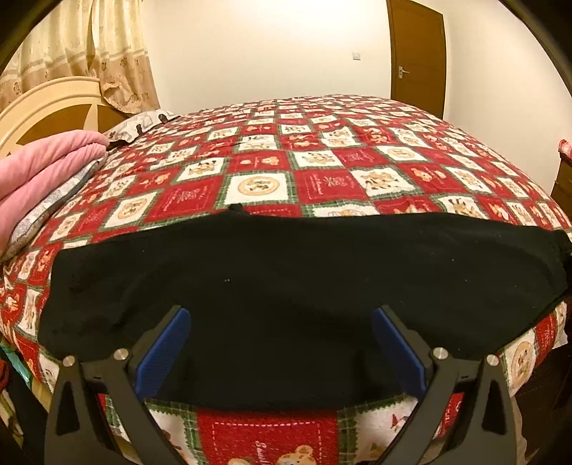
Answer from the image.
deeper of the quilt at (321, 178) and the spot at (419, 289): The quilt at (321, 178).
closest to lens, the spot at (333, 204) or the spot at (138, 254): The spot at (138, 254).
